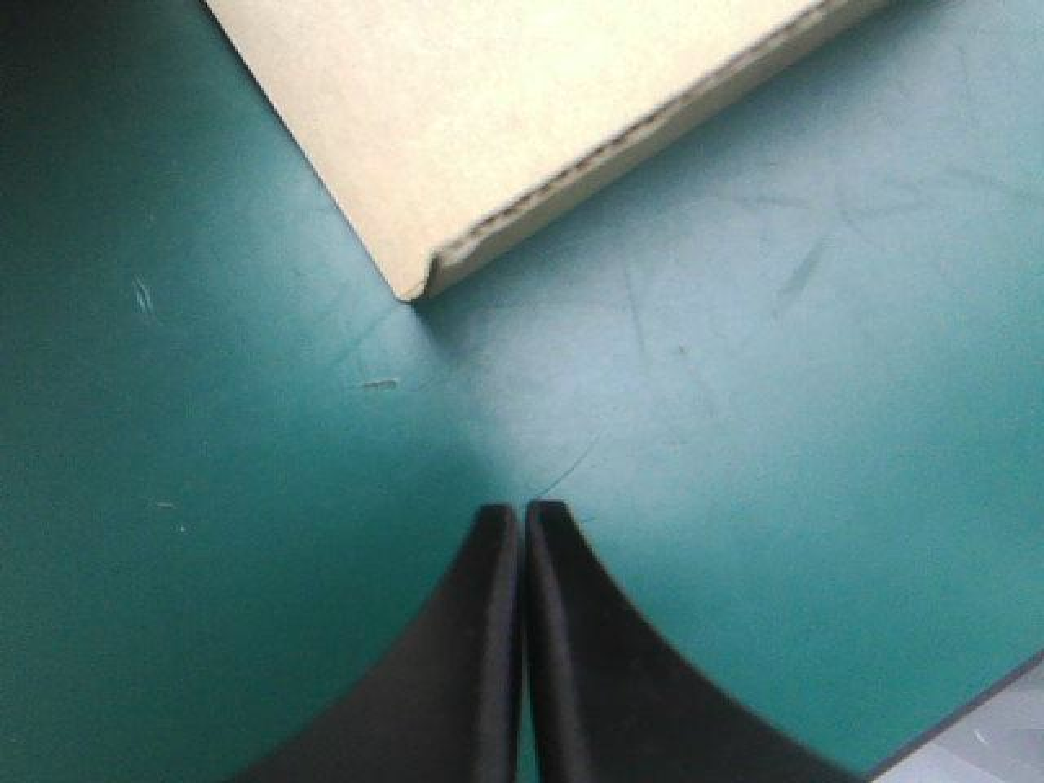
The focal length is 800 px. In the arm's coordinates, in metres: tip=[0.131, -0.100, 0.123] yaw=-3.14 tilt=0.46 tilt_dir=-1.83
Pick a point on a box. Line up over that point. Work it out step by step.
Box: at (491, 132)
Where the gripper would land: (491, 520)
Gap right in the image ≈ 0.001 m
Gap up in the image ≈ 0.084 m
Image right, in the arm's axes = (cos(yaw), sin(yaw)) = (cos(-3.14), sin(-3.14)) = (-1.000, -0.002)
Image up, in the arm's axes = (-sin(yaw), cos(yaw)) = (0.002, -1.000)
Move = gap right * image right + gap up * image up = 0.001 * (-1.000, -0.002) + 0.084 * (0.002, -1.000) = (-0.001, -0.084) m
Target = tip + move = (0.131, -0.100) + (-0.001, -0.084) = (0.130, -0.184) m
Length of the move = sqrt((-0.001)^2 + (-0.084)^2) = 0.084 m
Already lined up (within 0.02 m)? 0.084 >= 0.02, so no
